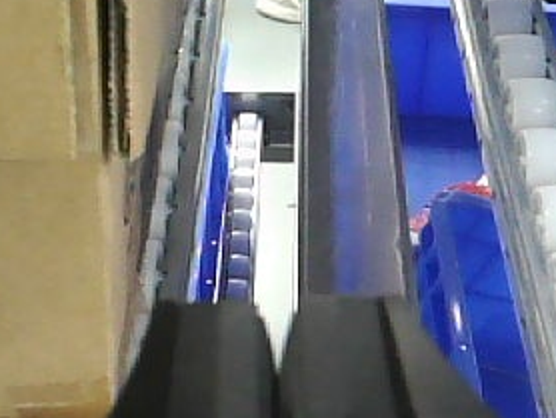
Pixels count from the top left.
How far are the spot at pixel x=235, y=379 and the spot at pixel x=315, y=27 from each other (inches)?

~15.0 inches

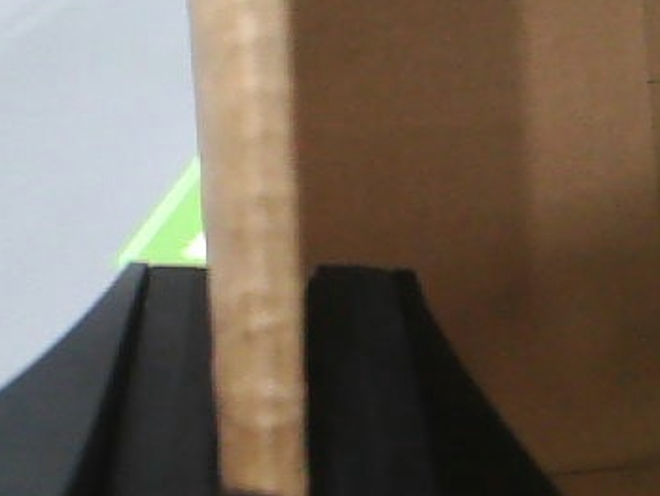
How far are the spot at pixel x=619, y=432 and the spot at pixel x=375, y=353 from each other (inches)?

~10.5 inches

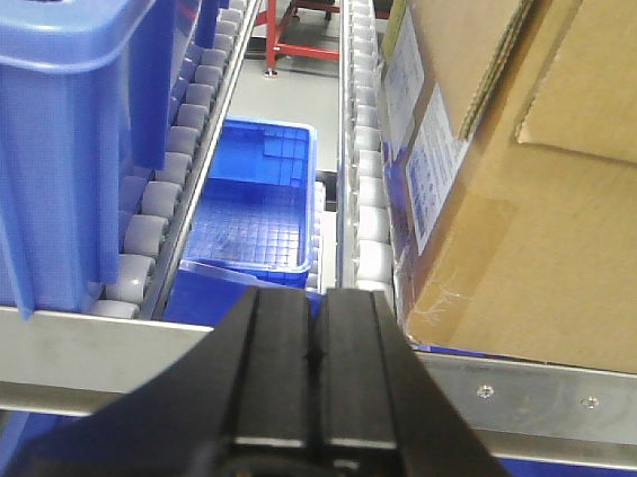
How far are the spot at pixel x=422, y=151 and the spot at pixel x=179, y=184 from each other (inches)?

~7.1 inches

